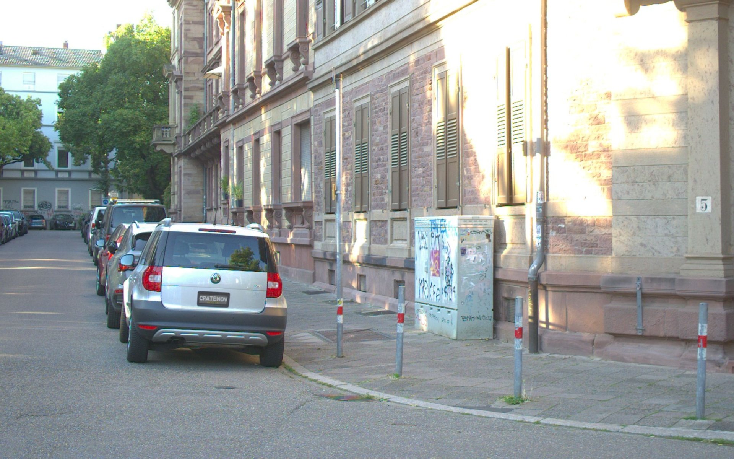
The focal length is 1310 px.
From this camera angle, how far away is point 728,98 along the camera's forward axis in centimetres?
1362

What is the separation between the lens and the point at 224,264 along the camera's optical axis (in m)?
14.6

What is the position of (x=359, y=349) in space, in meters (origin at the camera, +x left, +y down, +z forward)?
(0.07, 1.58, 16.80)

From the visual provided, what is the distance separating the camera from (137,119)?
74.7 m

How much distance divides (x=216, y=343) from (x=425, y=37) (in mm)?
8115

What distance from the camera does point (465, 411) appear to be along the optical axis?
11.8 m

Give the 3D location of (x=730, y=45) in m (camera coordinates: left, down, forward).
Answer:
(-3.80, -1.85, 13.61)

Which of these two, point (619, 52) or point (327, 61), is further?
point (327, 61)

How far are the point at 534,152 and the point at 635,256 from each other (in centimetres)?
228

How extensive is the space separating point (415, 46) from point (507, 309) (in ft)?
19.9

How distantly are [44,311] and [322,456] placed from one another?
15.3 meters

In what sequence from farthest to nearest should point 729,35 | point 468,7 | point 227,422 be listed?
1. point 468,7
2. point 729,35
3. point 227,422

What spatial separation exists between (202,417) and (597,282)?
5.93 metres

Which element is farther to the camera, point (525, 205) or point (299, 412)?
point (525, 205)

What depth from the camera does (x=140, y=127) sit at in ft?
244

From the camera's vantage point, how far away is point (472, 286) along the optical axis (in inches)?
669

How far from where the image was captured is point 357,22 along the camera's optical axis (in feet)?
84.9

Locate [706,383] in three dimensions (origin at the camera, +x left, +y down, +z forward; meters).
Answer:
(-3.46, 1.59, 13.23)

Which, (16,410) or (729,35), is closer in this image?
(16,410)

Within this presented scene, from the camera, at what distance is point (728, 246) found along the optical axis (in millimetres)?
13654

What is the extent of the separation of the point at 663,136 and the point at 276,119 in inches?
887

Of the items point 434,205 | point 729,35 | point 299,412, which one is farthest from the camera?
point 434,205

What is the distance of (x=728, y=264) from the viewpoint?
1364 cm
